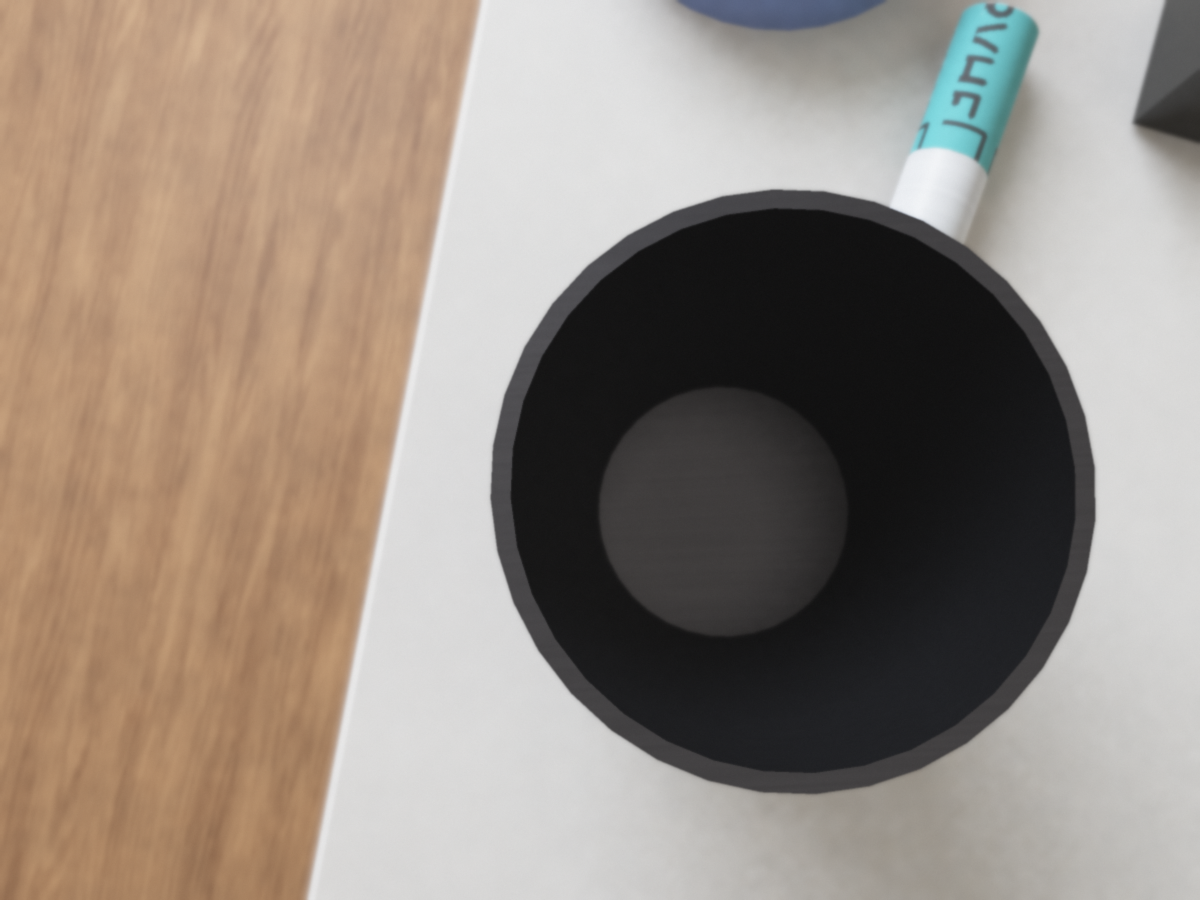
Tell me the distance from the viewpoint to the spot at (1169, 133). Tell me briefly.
About 25.7 centimeters from the camera.
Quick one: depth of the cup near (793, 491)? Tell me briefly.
Depth: 24.5 centimeters.
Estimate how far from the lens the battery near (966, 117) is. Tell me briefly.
About 24.0 centimeters from the camera.
